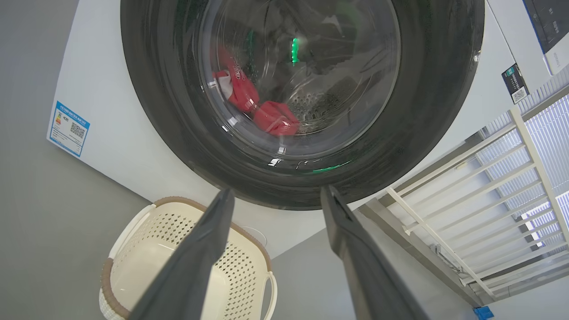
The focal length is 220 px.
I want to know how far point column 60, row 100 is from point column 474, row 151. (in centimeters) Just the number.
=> 182.0
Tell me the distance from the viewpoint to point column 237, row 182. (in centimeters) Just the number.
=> 37.9
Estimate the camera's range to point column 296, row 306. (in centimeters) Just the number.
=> 61.2
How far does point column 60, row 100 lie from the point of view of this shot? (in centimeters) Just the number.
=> 36.4
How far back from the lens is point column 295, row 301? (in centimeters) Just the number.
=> 62.1
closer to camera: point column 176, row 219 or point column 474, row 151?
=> point column 176, row 219
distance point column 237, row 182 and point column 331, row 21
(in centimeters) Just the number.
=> 29.6
